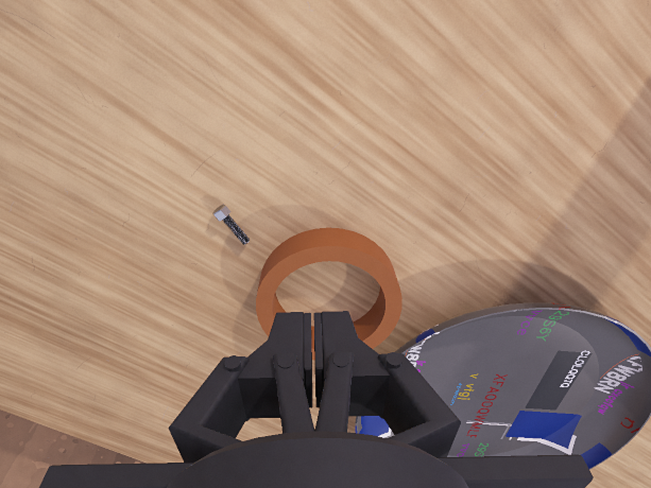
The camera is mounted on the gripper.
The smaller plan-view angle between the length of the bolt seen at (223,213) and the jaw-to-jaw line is 58°.
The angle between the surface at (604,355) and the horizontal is 26°.
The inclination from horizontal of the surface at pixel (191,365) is 0°.
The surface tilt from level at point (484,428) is 0°.
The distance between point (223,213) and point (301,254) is 0.054m.
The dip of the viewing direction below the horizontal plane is 60°.
